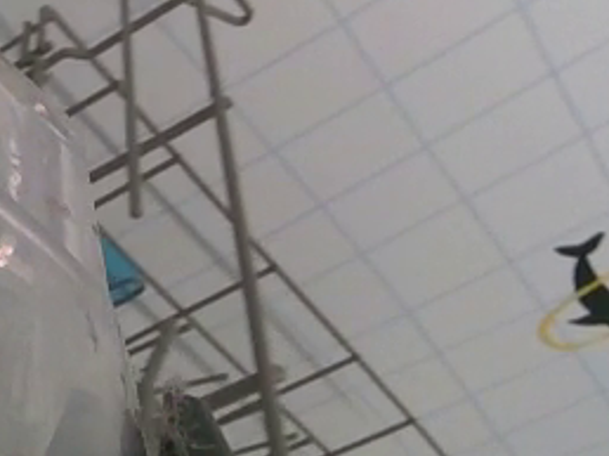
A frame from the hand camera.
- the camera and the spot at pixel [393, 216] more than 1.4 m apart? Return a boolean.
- False
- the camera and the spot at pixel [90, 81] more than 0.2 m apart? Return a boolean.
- True
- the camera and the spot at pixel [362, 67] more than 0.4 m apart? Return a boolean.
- True
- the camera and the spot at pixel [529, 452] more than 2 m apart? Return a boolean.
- False
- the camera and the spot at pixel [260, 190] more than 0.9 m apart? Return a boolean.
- False
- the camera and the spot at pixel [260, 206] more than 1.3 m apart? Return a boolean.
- False
